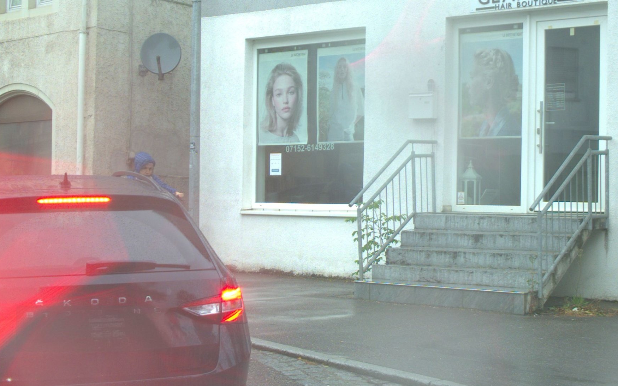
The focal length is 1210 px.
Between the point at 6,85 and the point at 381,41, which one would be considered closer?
the point at 381,41

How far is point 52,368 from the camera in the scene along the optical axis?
17.5 feet

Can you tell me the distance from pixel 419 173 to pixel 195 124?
22.8 ft

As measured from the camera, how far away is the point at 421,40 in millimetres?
14973

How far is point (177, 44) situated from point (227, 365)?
1459 cm

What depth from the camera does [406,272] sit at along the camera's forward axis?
13.3 m

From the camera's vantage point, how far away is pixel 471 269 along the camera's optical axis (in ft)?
43.2

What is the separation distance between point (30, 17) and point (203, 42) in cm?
297

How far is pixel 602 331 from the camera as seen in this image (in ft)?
36.3

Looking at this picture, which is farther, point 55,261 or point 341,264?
point 341,264

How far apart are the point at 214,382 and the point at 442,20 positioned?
993cm

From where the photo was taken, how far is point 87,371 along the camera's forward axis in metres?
5.38

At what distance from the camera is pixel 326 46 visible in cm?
1636

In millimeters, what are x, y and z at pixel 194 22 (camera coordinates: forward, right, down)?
(20925, -1979, -2930)

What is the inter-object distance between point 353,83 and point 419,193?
6.20 feet

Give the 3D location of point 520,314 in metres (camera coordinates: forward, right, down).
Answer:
(12.05, 2.10, 1.21)

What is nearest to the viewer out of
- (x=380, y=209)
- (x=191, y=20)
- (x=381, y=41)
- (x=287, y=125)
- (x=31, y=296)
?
(x=31, y=296)

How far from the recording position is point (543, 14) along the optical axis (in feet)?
46.2

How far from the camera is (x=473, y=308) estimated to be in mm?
12418

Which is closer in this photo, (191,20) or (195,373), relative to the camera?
(195,373)

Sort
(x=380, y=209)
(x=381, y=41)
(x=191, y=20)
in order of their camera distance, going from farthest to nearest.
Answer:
(x=191, y=20)
(x=381, y=41)
(x=380, y=209)

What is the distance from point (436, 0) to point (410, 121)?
1517 mm

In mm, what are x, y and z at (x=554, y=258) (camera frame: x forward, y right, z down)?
(12493, 2528, 666)
